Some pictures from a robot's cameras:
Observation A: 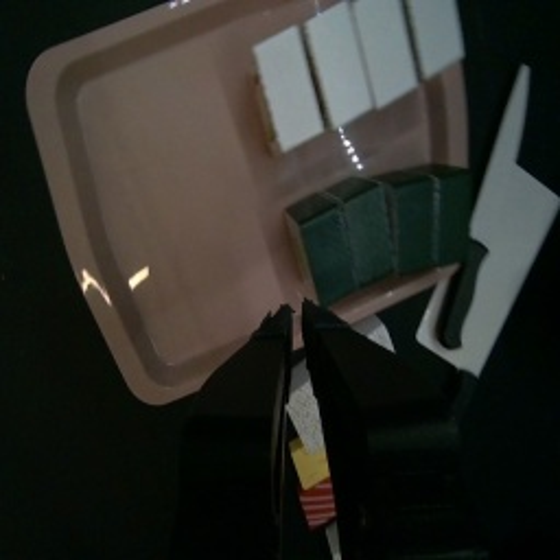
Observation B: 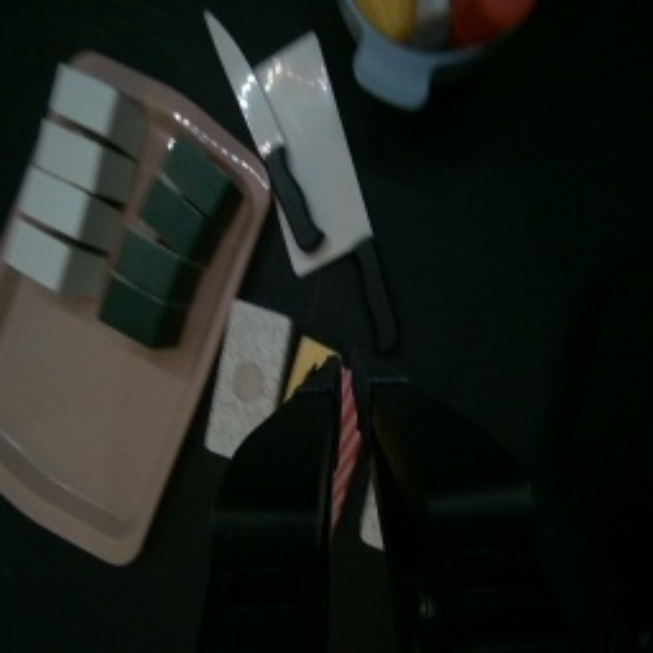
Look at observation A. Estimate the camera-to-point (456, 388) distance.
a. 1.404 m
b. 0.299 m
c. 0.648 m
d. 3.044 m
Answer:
b
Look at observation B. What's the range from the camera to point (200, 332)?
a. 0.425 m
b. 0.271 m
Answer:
b
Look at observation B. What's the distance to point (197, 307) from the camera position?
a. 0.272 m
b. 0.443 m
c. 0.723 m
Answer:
a
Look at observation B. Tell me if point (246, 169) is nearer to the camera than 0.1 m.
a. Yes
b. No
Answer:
b
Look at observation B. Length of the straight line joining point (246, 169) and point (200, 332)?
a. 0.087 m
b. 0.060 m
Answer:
a
